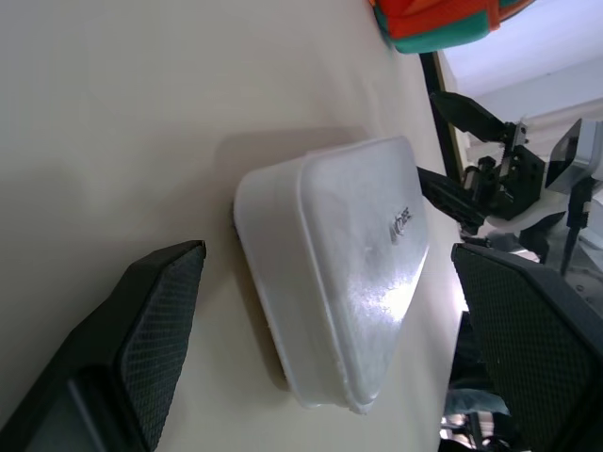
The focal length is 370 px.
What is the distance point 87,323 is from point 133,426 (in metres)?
0.02

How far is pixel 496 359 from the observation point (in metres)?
0.08

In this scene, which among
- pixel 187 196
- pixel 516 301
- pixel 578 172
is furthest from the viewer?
pixel 578 172

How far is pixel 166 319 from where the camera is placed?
0.07m

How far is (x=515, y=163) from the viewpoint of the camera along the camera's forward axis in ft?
0.89

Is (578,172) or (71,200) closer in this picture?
(71,200)

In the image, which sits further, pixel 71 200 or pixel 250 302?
pixel 250 302

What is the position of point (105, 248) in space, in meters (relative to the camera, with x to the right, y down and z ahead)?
(-0.045, 0.005, 0.085)

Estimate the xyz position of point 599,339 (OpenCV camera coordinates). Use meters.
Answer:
(0.047, 0.018, 0.058)

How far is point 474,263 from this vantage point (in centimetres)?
9.1

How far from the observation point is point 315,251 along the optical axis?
3.99 inches

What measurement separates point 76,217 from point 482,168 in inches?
11.58

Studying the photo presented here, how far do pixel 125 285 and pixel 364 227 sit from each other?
0.267 feet

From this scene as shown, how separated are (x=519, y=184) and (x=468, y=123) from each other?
0.08 metres

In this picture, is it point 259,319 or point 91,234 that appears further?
point 259,319

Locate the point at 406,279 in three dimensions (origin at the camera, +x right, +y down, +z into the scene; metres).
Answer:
(0.051, 0.025, 0.178)

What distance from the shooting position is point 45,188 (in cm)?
7.5

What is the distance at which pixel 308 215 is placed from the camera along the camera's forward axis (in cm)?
10.0

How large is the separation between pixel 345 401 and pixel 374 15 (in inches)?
14.93

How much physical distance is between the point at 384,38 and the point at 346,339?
0.39 metres

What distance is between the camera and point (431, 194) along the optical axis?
27.9 centimetres

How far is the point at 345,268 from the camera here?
0.359ft

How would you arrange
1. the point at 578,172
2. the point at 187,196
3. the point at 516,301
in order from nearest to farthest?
1. the point at 516,301
2. the point at 187,196
3. the point at 578,172
